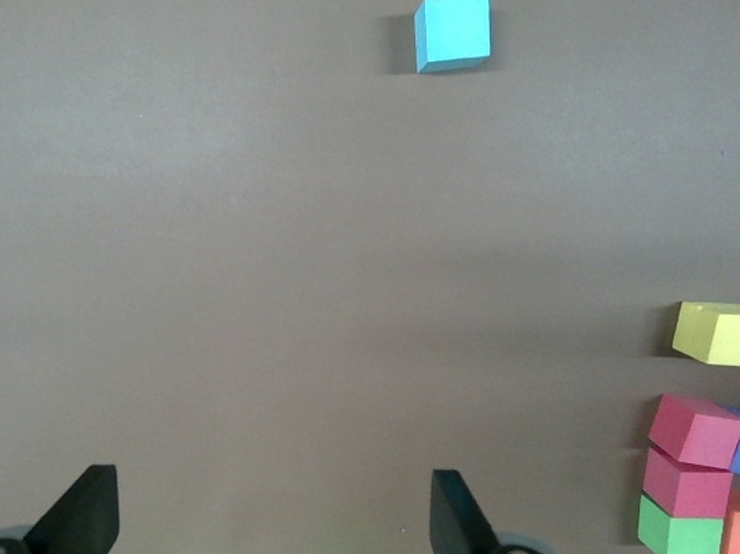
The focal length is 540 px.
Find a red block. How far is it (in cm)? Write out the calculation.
Location: (687, 490)
Endpoints: (676, 517), (693, 465)
Span in pixels = sqrt((693 - 676)^2 + (517 - 465)^2) = 55 px
True span: about 6.6 cm
Depth = focal length * true span / span in pixels = 540 * 6.6 / 55 = 64.8 cm
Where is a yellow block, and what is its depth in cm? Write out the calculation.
Location: (709, 334)
Endpoints: (707, 363), (710, 304)
Span in pixels = sqrt((710 - 707)^2 + (363 - 304)^2) = 59 px
True span: about 6.7 cm
Depth = focal length * true span / span in pixels = 540 * 6.7 / 59 = 61.3 cm
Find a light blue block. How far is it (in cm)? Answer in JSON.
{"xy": [451, 25], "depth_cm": 51.0}
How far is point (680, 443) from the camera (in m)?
0.611
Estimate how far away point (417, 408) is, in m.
0.663
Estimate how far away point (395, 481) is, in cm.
68.5
